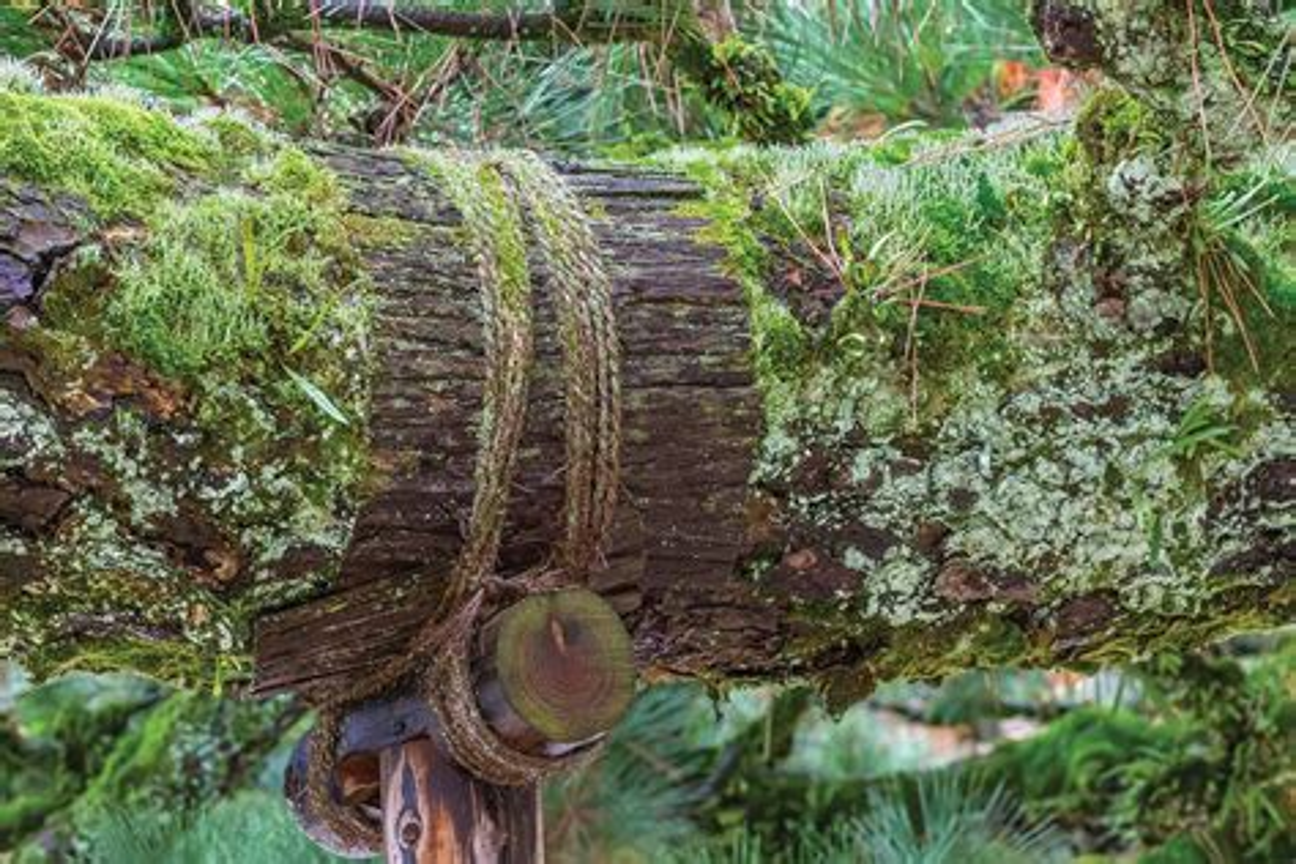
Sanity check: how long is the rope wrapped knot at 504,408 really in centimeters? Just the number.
26.6
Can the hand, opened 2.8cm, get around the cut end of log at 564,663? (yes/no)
no
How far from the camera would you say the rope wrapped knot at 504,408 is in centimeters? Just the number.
102.7
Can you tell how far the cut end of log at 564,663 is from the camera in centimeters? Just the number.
104.4
